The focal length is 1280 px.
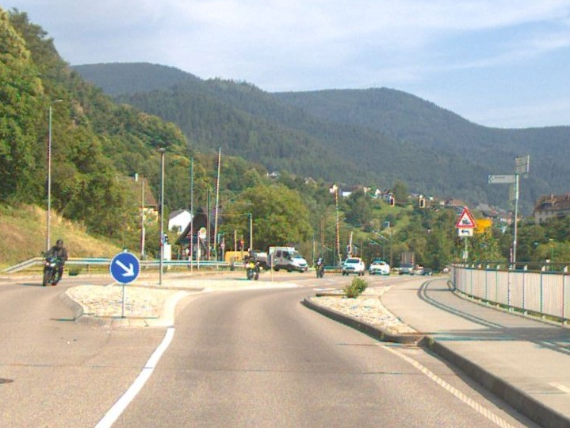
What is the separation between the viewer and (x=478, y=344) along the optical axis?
1978 centimetres

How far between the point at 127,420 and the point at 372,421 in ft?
7.19

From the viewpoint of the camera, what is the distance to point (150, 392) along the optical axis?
1375 centimetres

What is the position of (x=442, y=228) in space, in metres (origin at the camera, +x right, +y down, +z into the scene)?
(6.42, 0.54, 51.86)

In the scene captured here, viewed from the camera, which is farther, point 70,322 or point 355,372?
point 70,322

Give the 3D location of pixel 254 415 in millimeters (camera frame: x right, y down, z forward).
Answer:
(-277, 1776, 11818)

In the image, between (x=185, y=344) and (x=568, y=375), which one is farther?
(x=185, y=344)

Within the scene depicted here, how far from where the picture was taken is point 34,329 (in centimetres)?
2346

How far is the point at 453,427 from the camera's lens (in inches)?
448

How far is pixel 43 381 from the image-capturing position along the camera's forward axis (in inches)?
573

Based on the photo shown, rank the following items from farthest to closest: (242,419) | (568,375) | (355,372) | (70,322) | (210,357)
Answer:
(70,322)
(210,357)
(355,372)
(568,375)
(242,419)

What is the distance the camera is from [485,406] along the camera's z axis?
43.3 ft

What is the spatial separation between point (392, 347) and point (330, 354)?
7.69 feet

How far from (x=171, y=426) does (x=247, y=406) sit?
1.66m

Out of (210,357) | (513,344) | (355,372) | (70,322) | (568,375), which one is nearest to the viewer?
(568,375)

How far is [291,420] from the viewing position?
37.8 feet

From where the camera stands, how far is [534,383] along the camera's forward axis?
44.7 feet

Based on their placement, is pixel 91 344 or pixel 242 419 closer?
pixel 242 419

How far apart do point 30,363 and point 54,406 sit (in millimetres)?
4663

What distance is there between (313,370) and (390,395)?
9.75 ft

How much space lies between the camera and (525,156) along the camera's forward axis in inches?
1276

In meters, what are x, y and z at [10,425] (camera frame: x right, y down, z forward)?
(-2.33, 1.72, 10.91)

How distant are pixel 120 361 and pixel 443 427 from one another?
22.2ft
